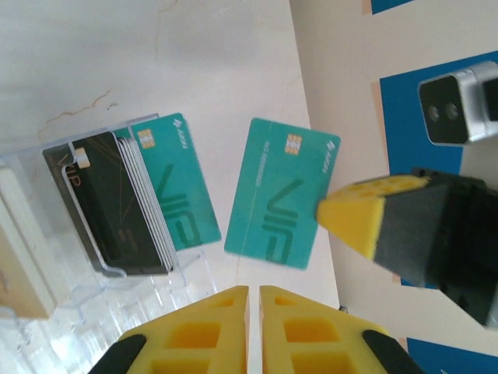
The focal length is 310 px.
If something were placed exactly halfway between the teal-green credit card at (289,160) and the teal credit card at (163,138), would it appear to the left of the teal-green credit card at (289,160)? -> yes
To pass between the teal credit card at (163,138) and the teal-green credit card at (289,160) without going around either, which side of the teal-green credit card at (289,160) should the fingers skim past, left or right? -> left
